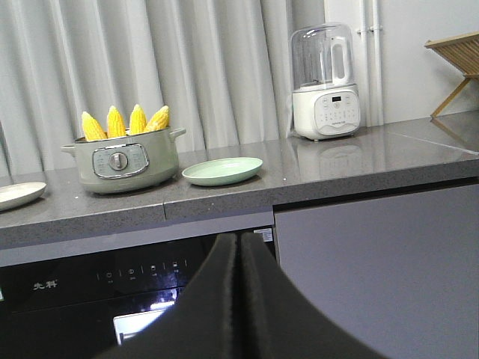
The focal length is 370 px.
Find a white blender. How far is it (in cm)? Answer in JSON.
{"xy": [323, 83], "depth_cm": 120.5}
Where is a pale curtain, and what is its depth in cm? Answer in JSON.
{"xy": [150, 60], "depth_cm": 130.0}
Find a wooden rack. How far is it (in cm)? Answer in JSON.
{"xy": [456, 52], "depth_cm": 121.6}
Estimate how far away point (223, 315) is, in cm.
7.3
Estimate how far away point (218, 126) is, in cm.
137.1
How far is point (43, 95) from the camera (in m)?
1.314
